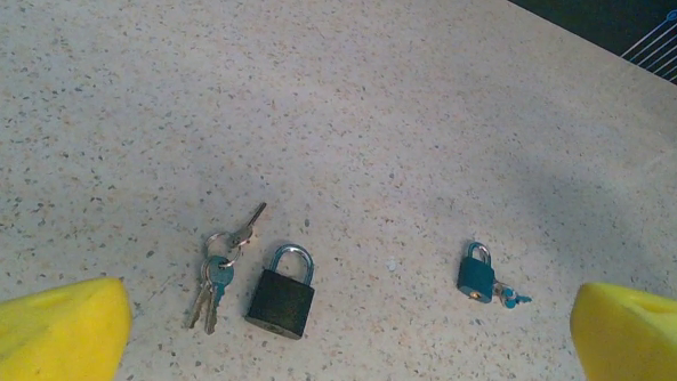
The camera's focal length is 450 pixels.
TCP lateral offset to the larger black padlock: 36 mm left
